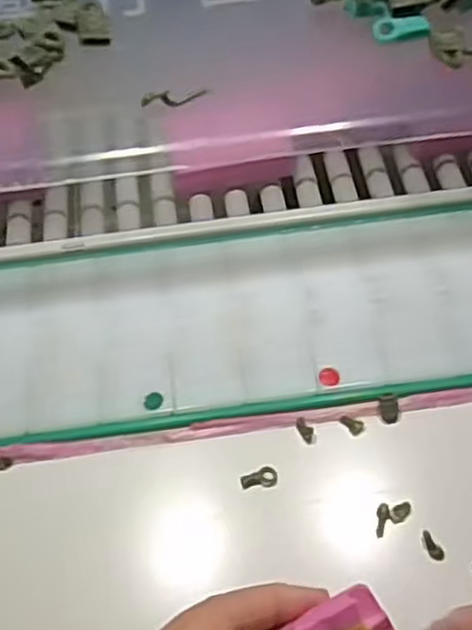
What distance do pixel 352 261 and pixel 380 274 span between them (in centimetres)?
1.8

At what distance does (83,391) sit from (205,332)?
7.3 cm

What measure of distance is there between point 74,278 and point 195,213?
0.092 m

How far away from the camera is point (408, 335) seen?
1.343 feet

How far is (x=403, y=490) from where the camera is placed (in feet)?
1.183

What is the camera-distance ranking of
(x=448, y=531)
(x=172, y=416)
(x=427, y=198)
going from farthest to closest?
(x=427, y=198), (x=172, y=416), (x=448, y=531)

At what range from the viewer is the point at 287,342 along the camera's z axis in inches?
16.10

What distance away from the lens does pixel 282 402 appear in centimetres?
39.1

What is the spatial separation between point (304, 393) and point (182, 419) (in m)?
0.066

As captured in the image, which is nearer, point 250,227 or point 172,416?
point 172,416

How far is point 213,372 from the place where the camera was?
40.1 cm

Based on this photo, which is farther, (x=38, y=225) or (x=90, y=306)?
(x=38, y=225)

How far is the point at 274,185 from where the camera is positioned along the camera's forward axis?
493 millimetres

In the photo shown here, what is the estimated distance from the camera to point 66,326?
0.421m

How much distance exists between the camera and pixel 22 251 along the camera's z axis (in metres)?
0.468

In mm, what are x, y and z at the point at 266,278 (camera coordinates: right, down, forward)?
(18, -20, 436)

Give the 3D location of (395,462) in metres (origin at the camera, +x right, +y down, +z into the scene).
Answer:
(0.080, 0.074, 0.370)

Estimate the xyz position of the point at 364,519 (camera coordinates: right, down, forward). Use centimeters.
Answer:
(6.2, 9.9, 35.5)

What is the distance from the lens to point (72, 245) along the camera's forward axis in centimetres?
47.0

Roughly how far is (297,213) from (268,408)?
14.3 cm

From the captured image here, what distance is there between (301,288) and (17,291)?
0.542 ft

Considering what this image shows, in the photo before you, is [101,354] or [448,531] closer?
[448,531]

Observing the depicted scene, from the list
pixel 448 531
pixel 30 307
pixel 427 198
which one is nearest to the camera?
pixel 448 531
